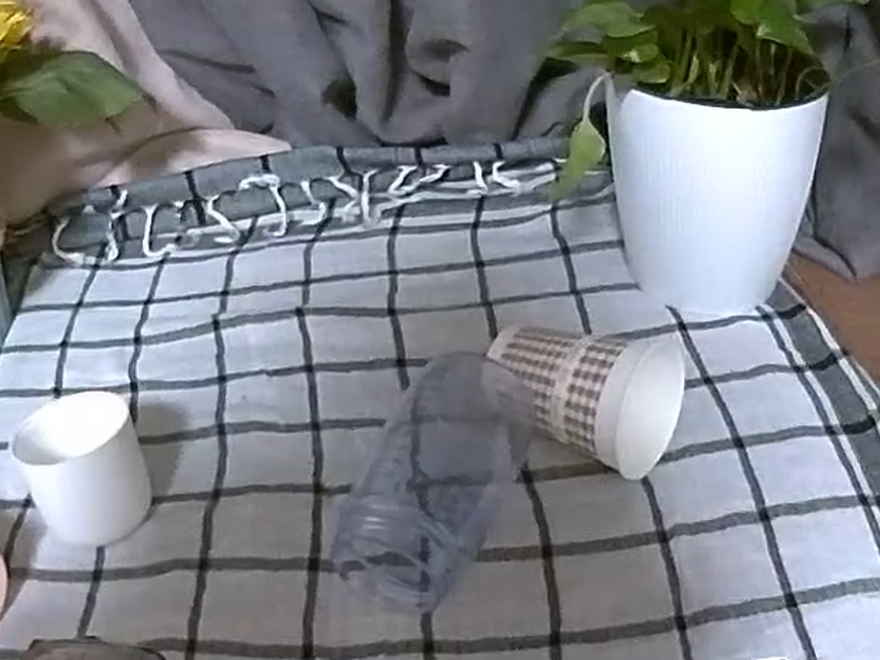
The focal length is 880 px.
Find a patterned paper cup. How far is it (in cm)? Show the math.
Location: (596, 383)
Edges: (577, 451), (589, 336)
Apparent size = sqrt((589 - 577)^2 + (451 - 336)^2) = 116 px
Real size: about 5.8 cm
Distance = focal length * real size / apparent size = 880 * 5.8 / 116 = 44.0 cm
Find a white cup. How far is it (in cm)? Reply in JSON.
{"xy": [82, 469], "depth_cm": 41.9}
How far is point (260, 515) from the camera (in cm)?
46.5
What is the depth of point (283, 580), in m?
0.431
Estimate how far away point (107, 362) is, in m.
0.582
